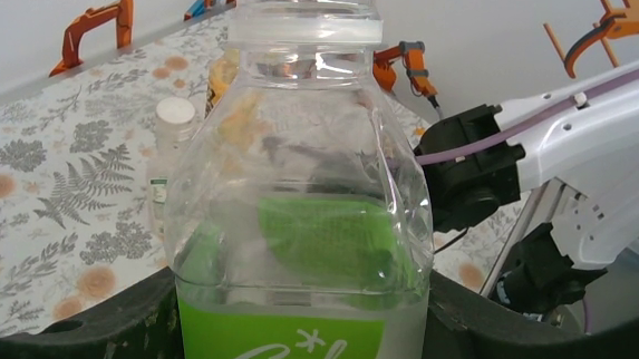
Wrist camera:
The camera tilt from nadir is 43 deg.
